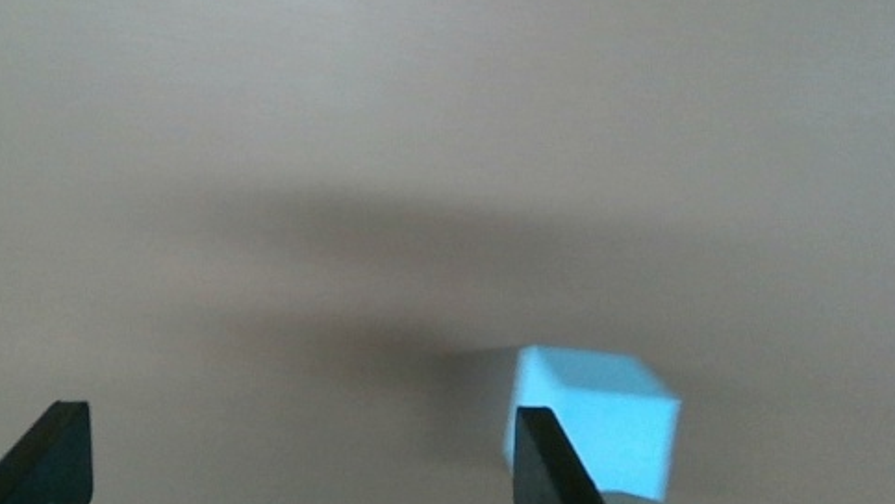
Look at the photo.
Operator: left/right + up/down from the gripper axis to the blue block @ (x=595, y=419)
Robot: Right: 120 mm, then down: 73 mm
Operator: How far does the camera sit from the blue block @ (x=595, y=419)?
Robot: Around 319 mm
